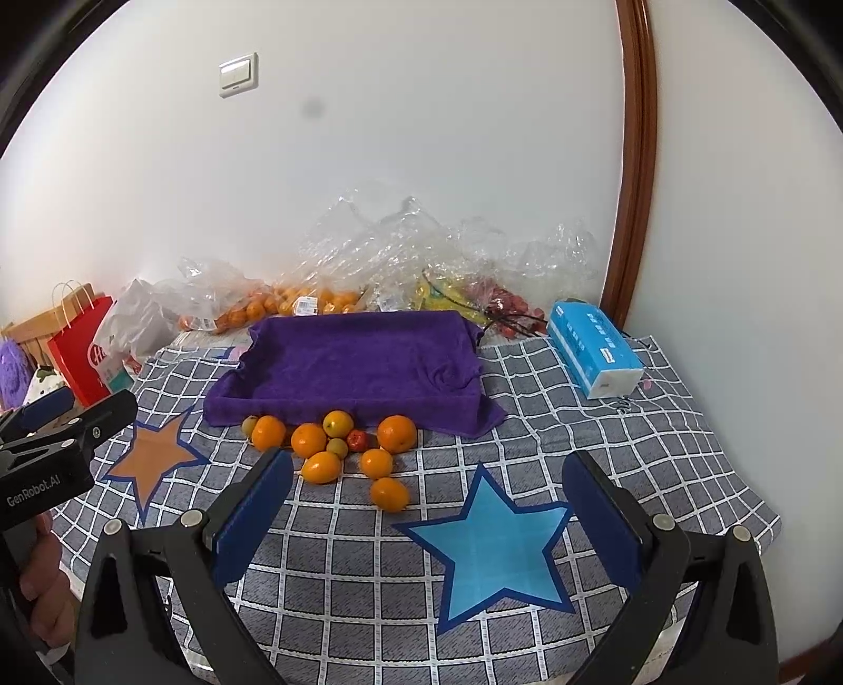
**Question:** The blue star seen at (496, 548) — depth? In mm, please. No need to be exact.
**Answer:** 247

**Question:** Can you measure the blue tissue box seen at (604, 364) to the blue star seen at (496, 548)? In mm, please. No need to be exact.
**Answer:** 258

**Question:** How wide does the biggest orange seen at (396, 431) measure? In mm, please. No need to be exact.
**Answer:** 42

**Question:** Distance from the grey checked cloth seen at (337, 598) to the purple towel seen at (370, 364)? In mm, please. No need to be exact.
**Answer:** 316

